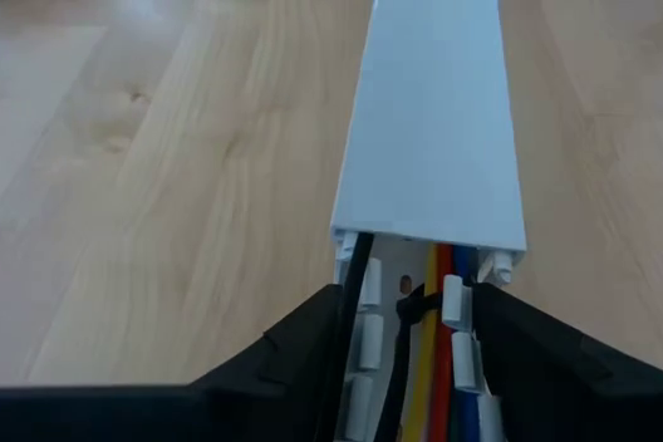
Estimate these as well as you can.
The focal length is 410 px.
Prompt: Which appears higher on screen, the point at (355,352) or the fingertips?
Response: the fingertips

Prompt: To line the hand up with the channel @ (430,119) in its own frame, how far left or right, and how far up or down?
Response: right by 5 mm and up by 45 mm

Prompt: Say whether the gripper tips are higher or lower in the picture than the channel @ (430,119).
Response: lower

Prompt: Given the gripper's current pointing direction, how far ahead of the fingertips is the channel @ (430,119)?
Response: 24 mm

